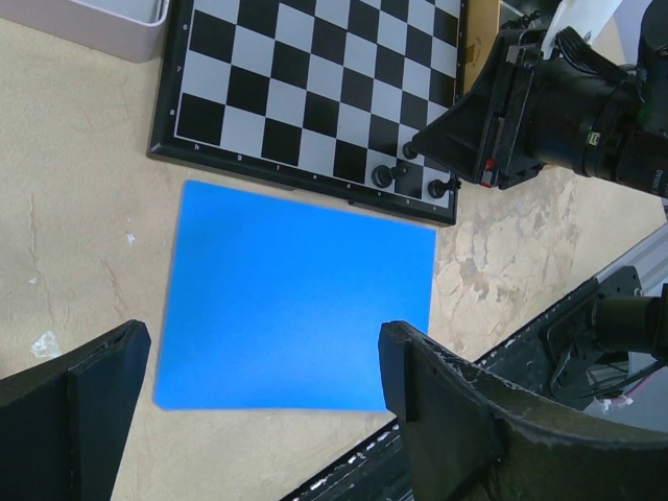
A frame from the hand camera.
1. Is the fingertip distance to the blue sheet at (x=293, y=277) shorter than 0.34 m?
Yep
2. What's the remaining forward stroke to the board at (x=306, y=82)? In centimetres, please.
25.7 cm.
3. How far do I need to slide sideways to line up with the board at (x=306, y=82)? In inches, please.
Roughly 0.7 in to the right.
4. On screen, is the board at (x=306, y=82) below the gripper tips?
Nope.
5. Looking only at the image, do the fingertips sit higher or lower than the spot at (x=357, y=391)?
The fingertips are higher in the image.
